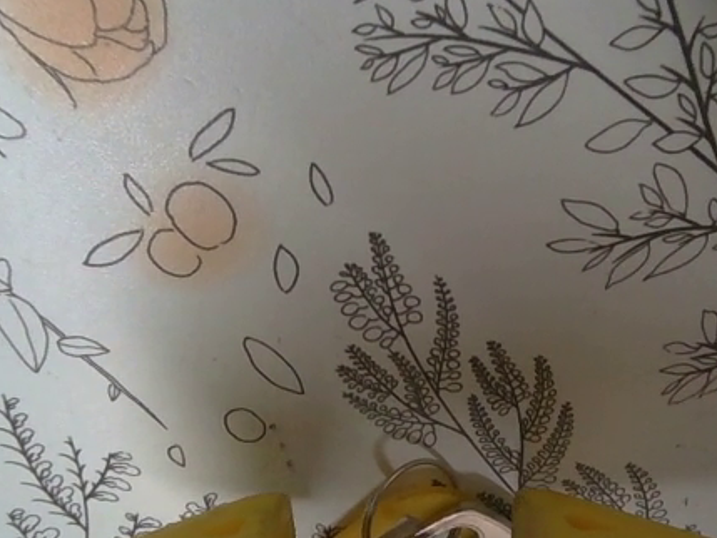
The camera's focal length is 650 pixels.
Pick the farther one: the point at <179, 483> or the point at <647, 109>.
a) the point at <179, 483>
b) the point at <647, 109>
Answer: a
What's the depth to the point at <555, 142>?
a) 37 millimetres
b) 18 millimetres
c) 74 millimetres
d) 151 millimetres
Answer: c
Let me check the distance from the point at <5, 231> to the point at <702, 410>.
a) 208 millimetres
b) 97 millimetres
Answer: b
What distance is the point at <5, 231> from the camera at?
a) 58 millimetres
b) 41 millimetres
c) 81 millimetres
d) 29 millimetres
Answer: c
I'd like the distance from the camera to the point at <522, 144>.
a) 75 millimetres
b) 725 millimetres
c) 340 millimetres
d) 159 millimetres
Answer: a
